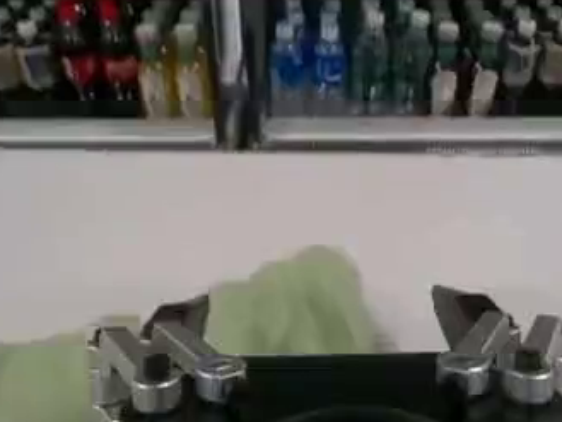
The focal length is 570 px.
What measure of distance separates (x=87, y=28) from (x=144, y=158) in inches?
31.86

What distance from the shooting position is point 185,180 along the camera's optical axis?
32.4 cm

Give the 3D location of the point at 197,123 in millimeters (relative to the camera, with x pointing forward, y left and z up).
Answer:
(1080, 158, 166)

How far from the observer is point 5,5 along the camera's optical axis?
1.140 metres

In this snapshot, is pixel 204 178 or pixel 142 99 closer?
pixel 204 178

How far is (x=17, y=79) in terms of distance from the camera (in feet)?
3.532

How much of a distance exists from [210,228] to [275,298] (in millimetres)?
58

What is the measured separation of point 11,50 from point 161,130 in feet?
0.996

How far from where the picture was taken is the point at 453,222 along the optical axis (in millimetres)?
292

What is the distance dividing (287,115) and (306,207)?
807mm

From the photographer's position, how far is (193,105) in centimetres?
109.8

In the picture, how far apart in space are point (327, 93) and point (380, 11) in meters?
0.186

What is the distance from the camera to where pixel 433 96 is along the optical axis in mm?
1045

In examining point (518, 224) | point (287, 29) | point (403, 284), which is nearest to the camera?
point (403, 284)

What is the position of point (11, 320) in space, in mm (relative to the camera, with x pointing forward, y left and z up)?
(251, 116, -47)

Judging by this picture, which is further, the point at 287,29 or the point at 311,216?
the point at 287,29

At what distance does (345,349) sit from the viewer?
0.234 metres

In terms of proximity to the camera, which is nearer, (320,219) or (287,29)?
(320,219)

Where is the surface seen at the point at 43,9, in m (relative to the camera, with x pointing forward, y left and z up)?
(1.094, 0.457, 0.388)

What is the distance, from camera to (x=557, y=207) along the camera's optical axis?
29.8cm

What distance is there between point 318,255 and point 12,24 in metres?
1.023

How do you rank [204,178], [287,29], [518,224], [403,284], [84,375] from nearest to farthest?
[84,375], [403,284], [518,224], [204,178], [287,29]

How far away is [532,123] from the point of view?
1.019 m
